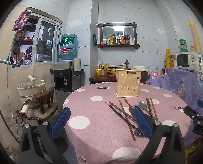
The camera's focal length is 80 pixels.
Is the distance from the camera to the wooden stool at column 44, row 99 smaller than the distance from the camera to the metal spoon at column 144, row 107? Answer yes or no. no
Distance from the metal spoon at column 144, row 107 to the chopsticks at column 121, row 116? about 121 millimeters
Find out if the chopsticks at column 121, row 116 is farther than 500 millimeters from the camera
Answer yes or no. no
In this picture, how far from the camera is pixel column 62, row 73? about 931 millimeters
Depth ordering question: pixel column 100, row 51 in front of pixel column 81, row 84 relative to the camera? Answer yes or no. no
